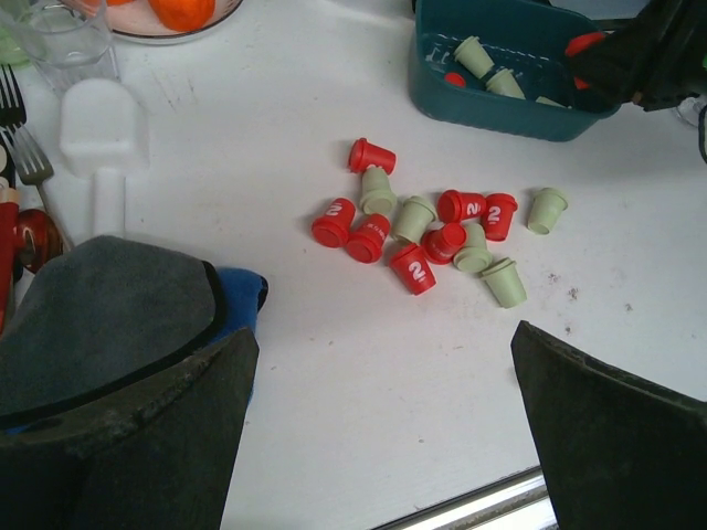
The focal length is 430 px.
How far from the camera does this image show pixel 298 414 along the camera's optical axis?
363 mm

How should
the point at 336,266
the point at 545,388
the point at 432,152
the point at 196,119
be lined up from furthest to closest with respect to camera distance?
the point at 432,152
the point at 196,119
the point at 336,266
the point at 545,388

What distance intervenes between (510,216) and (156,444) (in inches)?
16.78

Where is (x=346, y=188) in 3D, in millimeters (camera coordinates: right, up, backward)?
(-8, 81, -450)

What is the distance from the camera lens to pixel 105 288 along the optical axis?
0.331 metres

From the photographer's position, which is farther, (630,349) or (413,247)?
(630,349)

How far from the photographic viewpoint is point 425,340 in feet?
1.338

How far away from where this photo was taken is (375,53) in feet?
1.723

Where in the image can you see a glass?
(66, 39)

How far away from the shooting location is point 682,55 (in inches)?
12.84

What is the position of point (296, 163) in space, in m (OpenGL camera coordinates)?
(-0.060, 0.107, -0.449)

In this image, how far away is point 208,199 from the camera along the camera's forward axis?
416 mm

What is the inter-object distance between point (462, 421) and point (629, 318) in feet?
0.743

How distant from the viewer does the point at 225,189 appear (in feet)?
1.389

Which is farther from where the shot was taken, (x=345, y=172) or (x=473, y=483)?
(x=345, y=172)

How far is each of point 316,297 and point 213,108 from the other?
0.231m

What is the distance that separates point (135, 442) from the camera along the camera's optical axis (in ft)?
0.246

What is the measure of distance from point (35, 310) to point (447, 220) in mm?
363
